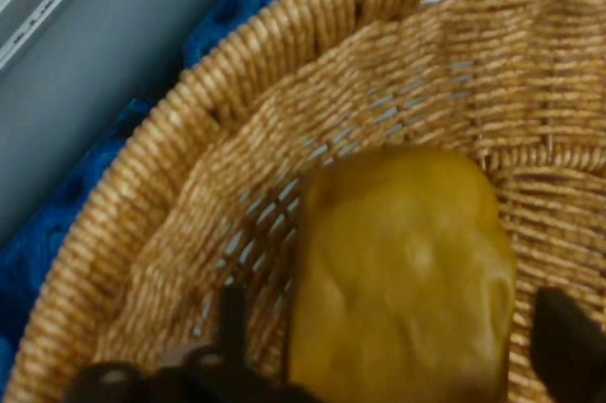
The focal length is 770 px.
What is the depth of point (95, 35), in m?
0.47
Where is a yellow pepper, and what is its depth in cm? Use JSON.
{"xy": [403, 283], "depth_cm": 17.5}
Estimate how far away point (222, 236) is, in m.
0.21
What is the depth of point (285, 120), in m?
0.20
